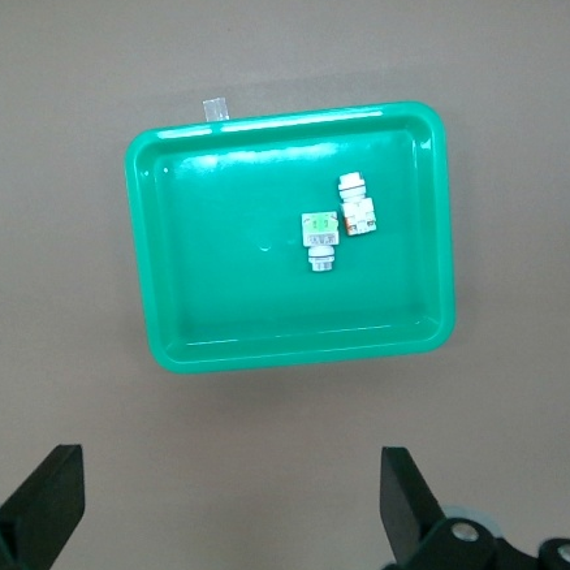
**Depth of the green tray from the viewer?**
55.3 centimeters or so.

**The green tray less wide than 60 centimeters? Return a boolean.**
True

